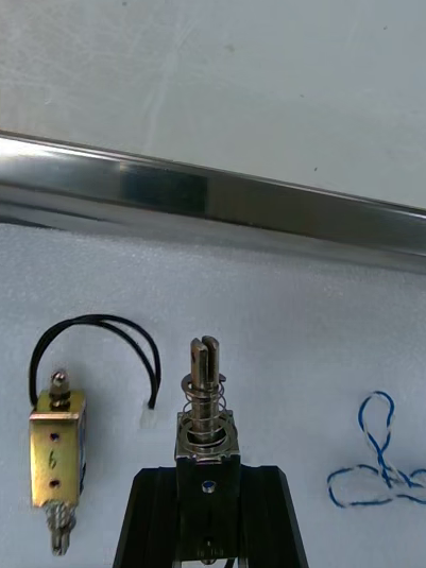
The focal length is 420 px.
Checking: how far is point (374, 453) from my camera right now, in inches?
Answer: Maybe 6.0 inches.
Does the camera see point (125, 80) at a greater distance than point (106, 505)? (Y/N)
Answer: N
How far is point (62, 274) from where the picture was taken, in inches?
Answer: 4.9 inches from the camera.
